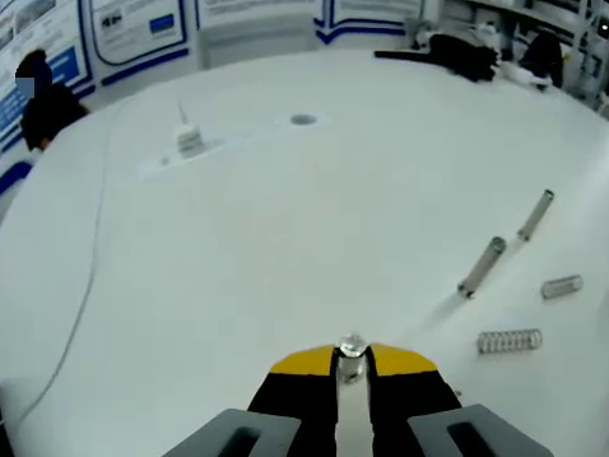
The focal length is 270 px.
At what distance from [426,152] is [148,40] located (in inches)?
77.27

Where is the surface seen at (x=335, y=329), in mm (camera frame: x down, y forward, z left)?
(67, 171, -19)

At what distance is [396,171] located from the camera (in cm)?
28.5

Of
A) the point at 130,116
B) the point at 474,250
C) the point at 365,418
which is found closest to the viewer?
the point at 365,418

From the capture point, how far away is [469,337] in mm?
151

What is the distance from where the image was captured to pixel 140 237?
239mm

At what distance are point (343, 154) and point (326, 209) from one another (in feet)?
0.322

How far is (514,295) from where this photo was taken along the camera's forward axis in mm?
166

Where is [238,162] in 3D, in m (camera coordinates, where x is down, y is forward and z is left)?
(-0.079, 0.314, 0.081)

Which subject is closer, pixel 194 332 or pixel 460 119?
pixel 194 332

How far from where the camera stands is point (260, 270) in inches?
8.15

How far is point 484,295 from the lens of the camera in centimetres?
17.1

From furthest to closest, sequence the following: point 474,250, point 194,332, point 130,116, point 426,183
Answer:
point 130,116, point 426,183, point 474,250, point 194,332

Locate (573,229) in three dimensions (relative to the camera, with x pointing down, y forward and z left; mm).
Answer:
(5, 200, -315)

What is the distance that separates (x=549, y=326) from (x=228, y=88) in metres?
0.679

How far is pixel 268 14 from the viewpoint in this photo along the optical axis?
4.860 feet

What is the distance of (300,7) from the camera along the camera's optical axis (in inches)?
59.20

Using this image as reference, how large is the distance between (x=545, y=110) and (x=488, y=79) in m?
0.213

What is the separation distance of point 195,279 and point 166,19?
1953mm

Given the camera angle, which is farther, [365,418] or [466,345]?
[466,345]

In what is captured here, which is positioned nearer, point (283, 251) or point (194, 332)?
point (194, 332)

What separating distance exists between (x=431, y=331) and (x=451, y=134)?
12.49 inches

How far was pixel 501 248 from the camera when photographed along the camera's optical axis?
133 mm
